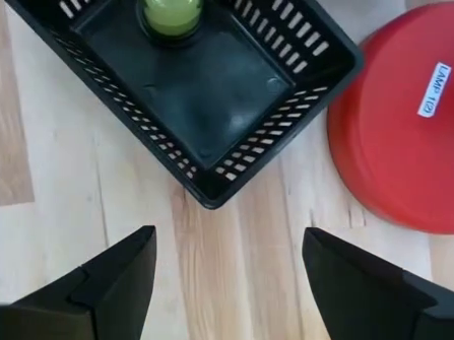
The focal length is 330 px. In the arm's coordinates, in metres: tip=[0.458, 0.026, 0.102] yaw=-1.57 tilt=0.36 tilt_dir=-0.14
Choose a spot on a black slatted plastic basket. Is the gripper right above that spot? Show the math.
Black slatted plastic basket: pixel (215, 96)
Spot straight below the gripper: (207, 212)
Error right in the image: about 0.006 m
Error up in the image: about 0.076 m
Image right, in the arm's axes = (cos(yaw), sin(yaw)) = (cos(-1.57), sin(-1.57)) = (0.001, -1.000)
Image up, in the arm's axes = (-sin(yaw), cos(yaw)) = (1.000, 0.001)
Move = error right * image right + error up * image up = 0.006 * (0.001, -1.000) + 0.076 * (1.000, 0.001) = (0.076, -0.006) m
Goal = tip + move = (0.458, 0.026) + (0.076, -0.006) = (0.534, 0.020) m
Length of the move = sqrt(0.076^2 + (-0.006)^2) = 0.076 m
Lined up (within 0.02 m)? 0.076 >= 0.02, so no
